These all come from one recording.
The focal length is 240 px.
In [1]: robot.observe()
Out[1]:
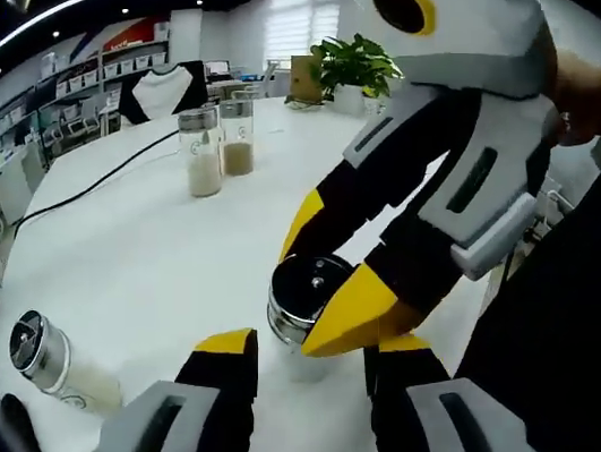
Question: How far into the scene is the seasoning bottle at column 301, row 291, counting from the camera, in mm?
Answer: 101 mm.

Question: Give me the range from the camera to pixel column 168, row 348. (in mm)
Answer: 147 mm.

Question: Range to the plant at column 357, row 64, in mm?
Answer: 747 mm.

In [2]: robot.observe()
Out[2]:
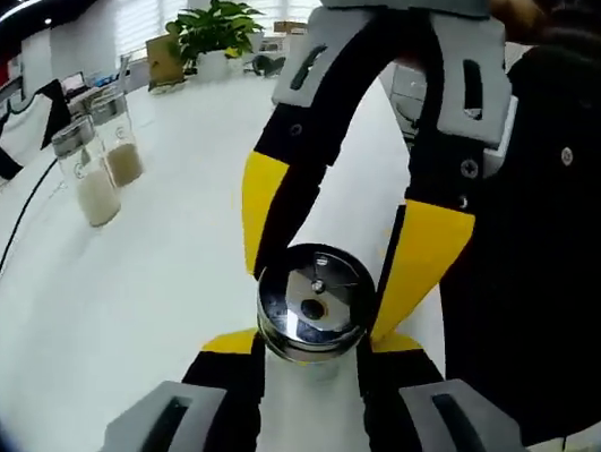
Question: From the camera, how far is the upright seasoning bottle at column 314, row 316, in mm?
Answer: 79 mm.

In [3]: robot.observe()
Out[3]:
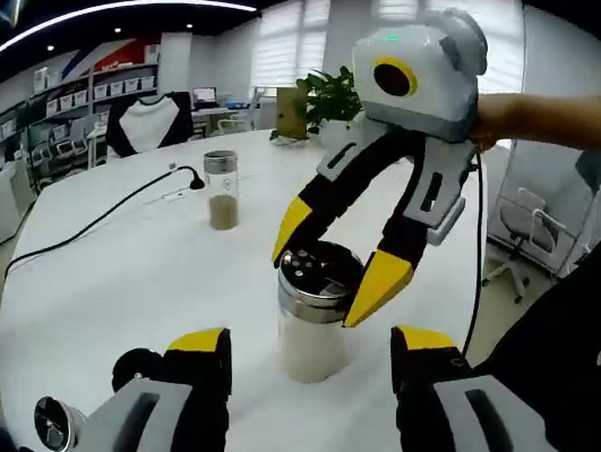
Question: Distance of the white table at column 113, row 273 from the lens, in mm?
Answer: 262 mm.

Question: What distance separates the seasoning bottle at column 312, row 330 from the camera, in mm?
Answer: 137 mm.

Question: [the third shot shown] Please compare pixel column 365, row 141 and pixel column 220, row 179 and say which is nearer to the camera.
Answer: Pixel column 365, row 141.

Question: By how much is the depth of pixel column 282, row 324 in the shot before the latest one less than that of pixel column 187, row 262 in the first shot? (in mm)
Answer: 146 mm.

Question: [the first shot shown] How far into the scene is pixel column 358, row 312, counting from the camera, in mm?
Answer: 70 mm.

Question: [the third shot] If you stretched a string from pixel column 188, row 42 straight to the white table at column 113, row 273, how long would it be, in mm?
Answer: 5304 mm.

